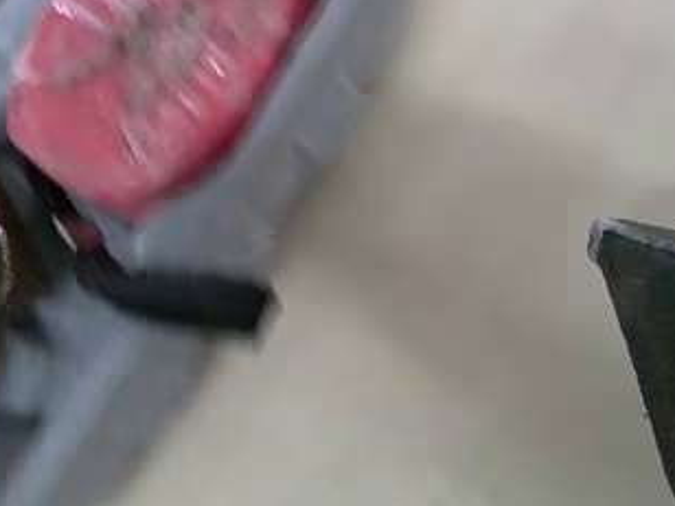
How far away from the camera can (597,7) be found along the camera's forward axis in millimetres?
128

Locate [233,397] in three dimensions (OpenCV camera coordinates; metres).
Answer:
(-0.017, 0.023, 0.135)

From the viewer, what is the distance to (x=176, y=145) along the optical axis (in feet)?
0.42

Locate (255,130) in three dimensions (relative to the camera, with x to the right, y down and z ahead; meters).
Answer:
(-0.012, -0.018, 0.125)

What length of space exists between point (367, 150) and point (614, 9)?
1.62 inches

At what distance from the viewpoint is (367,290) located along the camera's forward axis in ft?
0.43

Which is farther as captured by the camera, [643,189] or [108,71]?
[108,71]

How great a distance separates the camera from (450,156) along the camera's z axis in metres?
0.13

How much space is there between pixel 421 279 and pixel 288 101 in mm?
32

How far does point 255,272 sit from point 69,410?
3.6 centimetres

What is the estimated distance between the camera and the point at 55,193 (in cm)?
15.1

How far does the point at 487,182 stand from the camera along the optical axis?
4.98 inches

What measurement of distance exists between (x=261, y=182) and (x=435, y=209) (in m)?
0.03

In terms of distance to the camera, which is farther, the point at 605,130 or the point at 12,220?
the point at 12,220

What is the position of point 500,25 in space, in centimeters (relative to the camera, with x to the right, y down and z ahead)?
(2.5, -3.5, 13.4)

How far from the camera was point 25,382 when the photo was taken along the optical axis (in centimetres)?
14.4

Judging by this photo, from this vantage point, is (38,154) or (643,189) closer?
(643,189)

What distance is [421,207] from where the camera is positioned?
0.13 meters

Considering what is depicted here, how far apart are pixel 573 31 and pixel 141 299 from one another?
7.4 cm

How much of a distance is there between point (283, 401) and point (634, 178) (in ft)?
0.19

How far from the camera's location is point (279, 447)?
0.424 ft
